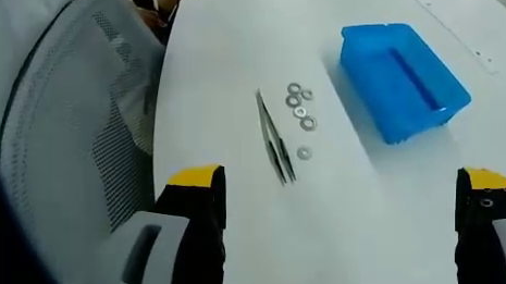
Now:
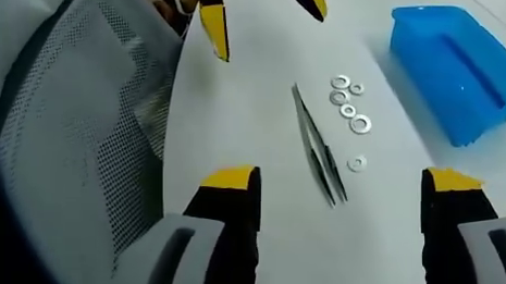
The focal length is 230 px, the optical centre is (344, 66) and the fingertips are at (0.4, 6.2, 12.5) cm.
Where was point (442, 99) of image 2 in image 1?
[380, 105]
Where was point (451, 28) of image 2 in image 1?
[398, 43]
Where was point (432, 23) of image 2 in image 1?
[380, 39]
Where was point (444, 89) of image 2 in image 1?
[382, 97]
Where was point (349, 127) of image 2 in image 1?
[300, 125]
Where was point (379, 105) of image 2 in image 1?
[326, 107]
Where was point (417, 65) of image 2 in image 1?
[359, 77]
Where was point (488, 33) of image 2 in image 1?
[429, 48]
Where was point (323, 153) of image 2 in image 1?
[278, 144]
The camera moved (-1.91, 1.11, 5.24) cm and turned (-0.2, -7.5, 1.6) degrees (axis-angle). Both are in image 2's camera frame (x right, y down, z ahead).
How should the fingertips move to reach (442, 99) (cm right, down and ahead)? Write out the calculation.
Same point in image 1: (380, 105)
Lens distortion: too large to triangulate
Depth ≈ 20.1 cm
Right of the camera ≈ 9.2 cm
Down from the camera ≈ 3.1 cm
From the fingertips = (right, down, depth) − fingertips = (9.2, 3.1, 20.1) − (0.4, 6.2, 12.5) = (8.8, -3.1, 7.6) cm
Would closing now pinch that exact spot? no
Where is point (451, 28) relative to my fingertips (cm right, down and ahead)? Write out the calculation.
Same point in image 1: (398, 43)
Lens distortion: too large to triangulate
Depth ≈ 30.5 cm
Right of the camera ≈ 15.4 cm
Down from the camera ≈ -5.5 cm
From the fingertips = (right, down, depth) − fingertips = (15.4, -5.5, 30.5) − (0.4, 6.2, 12.5) = (15.0, -11.7, 18.0) cm
Would closing now pinch that exact spot? no
